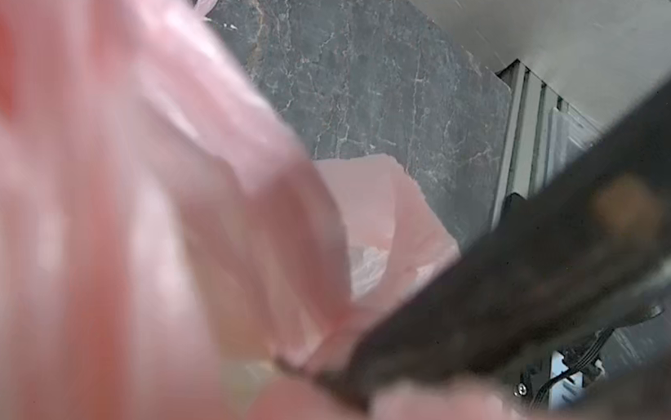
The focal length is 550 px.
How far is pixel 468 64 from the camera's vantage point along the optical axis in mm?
647

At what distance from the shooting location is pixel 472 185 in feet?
1.827

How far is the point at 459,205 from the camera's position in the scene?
53.6 centimetres

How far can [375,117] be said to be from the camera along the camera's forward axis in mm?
522

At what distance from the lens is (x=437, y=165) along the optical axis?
0.540m

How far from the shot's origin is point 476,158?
1.902 feet

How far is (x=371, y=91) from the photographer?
1.747 ft

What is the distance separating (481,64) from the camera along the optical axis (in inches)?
25.99

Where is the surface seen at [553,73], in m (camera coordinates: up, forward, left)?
(0.172, 0.709, -0.293)

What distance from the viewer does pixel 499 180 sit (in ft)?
1.921
